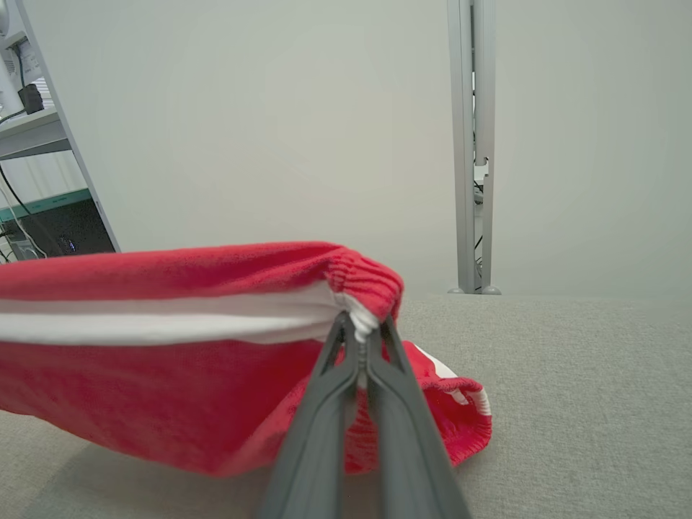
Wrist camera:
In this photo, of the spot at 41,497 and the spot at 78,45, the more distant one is the spot at 78,45.
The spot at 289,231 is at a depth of 0.81m.
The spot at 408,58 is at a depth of 0.60m.
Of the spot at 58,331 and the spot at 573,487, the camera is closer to the spot at 58,331.
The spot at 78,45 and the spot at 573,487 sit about 1.12m from each other.
